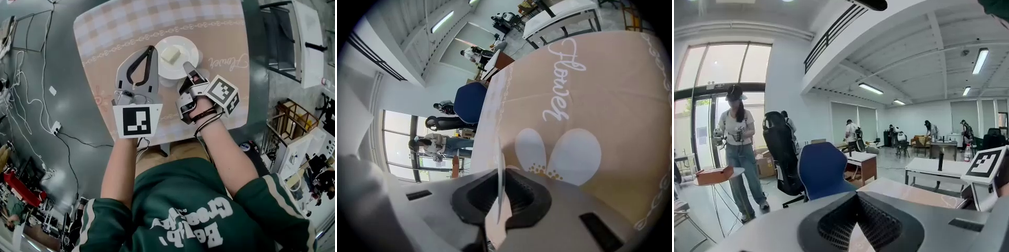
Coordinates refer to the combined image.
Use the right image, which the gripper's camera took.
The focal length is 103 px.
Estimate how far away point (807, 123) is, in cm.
332.2
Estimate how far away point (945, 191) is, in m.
0.913
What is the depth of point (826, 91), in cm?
370.8
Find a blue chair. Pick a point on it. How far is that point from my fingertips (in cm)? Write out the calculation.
Where the fingertips would meet: pixel (862, 189), depth ≈ 11.0 cm
Blue chair: pixel (820, 169), depth ≈ 82.9 cm
Forward = object depth − fingertip depth = 82.9 − 11.0 = 71.9 cm
Right of the fingertips ≈ -28.7 cm
Down from the fingertips ≈ 18.0 cm
Distance = √(forward² + right² + down²) = √(71.9² + (-28.7)² + 18.0²) = 79.5 cm
